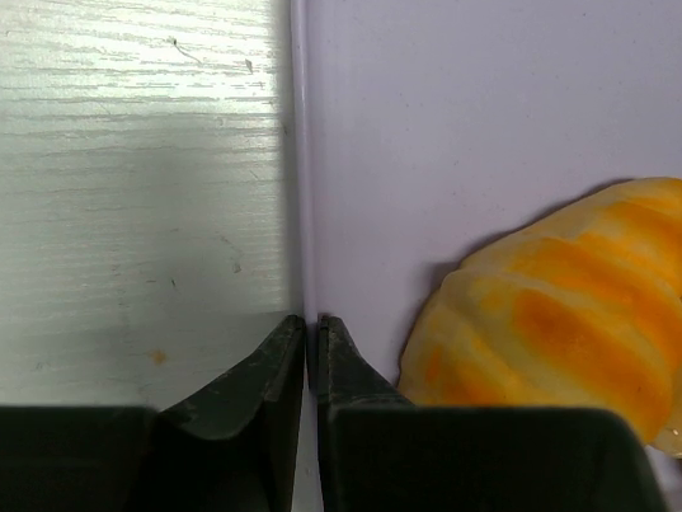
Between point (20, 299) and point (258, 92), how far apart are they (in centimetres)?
8.1

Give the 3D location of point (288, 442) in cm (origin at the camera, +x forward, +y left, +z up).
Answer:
(9.7, 1.0, -3.7)

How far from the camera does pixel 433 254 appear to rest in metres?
0.154

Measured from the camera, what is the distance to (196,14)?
0.404ft

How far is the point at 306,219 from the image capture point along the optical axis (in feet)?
0.457

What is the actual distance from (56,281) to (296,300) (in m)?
0.064

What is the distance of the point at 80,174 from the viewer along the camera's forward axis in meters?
0.123

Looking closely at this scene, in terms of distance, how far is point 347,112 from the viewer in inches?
5.41

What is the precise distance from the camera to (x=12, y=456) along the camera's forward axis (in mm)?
31

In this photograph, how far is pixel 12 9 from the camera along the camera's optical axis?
11.2 cm

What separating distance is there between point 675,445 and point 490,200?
11.2cm

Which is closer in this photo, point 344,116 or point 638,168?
point 344,116

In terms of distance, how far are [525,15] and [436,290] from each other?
0.084m

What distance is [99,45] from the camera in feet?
0.388

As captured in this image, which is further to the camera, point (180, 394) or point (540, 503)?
point (180, 394)

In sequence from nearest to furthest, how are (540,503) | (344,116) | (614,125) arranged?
1. (540,503)
2. (344,116)
3. (614,125)

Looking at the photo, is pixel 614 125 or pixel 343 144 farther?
pixel 614 125

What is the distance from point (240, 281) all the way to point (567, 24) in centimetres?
12.2

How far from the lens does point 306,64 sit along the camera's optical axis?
132mm

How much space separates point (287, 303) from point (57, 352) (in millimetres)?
64

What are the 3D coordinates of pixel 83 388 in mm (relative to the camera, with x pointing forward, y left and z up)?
(134, 71, -37)

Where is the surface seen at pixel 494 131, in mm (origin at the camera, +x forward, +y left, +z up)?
(151, -46, 37)

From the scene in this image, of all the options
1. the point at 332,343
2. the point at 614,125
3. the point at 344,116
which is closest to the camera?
the point at 332,343
